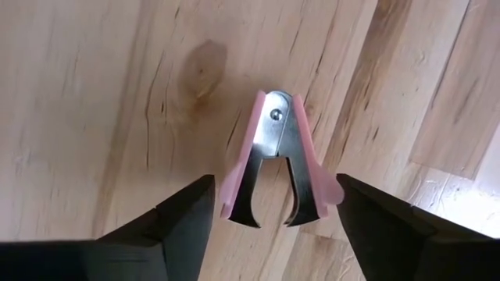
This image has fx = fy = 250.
### gripper-frame offset to the pink stapler remover near (278, 135)?
Left 0mm, up 22mm and forward 3mm.

